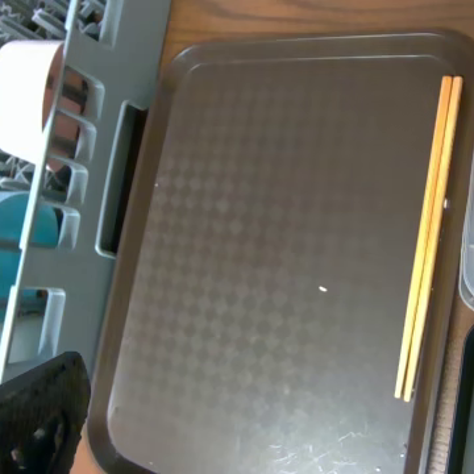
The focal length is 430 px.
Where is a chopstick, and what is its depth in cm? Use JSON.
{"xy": [450, 98], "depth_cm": 31.6}
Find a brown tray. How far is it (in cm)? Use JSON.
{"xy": [249, 349], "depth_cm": 35.1}
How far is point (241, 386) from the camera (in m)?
0.349
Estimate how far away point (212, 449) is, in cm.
34.9
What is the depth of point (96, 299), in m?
0.397
